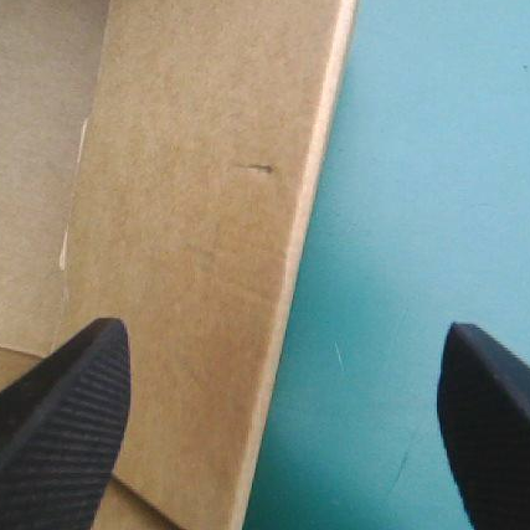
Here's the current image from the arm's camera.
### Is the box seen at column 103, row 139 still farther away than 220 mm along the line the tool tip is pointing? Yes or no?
No

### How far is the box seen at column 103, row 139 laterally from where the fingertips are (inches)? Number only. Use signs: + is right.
-2.7

